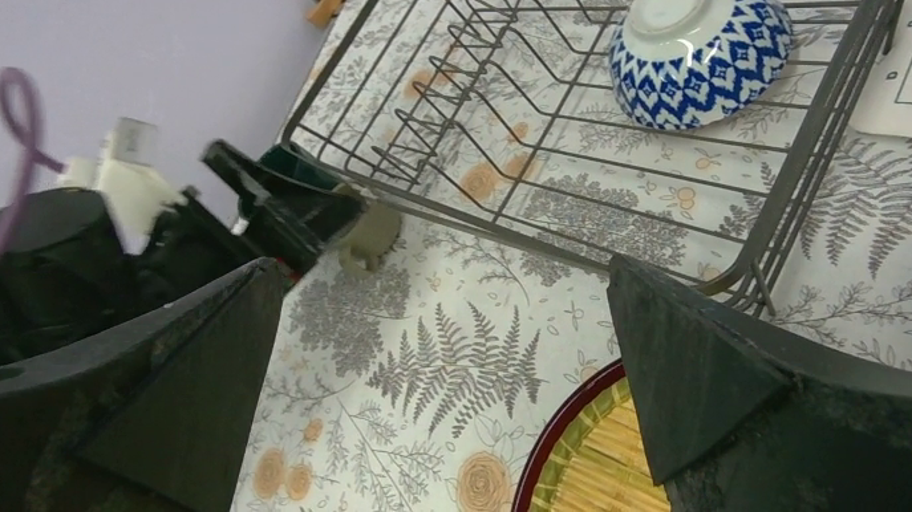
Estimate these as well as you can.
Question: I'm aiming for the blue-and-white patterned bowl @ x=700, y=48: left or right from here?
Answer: right

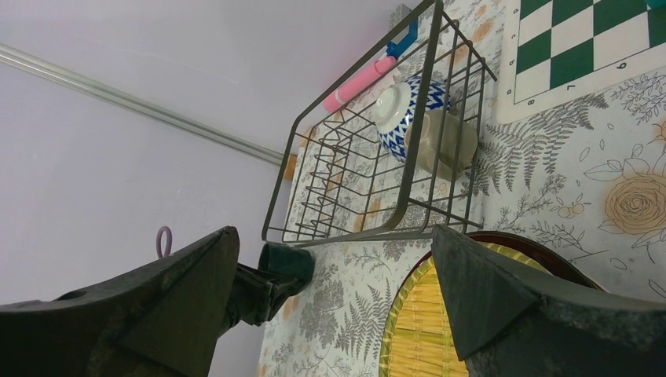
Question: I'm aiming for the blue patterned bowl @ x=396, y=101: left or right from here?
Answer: right

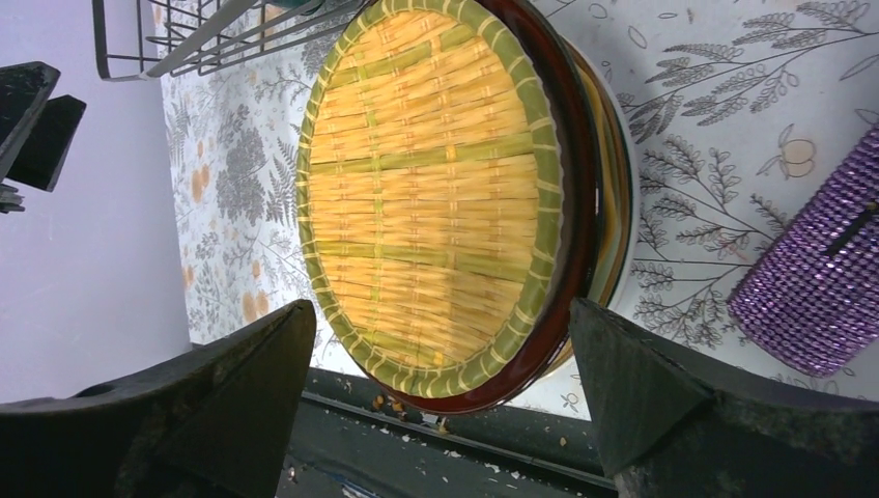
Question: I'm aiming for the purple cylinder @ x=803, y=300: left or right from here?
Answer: right

